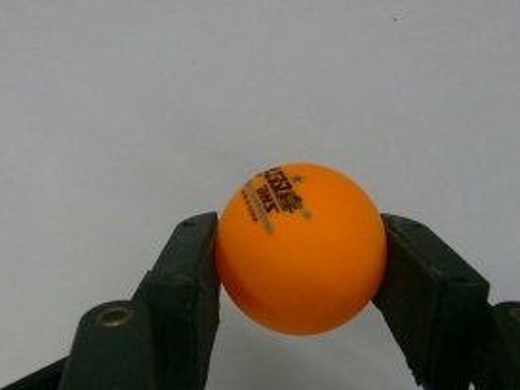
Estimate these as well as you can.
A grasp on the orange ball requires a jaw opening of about 1.3in.
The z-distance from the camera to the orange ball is 2.7in.
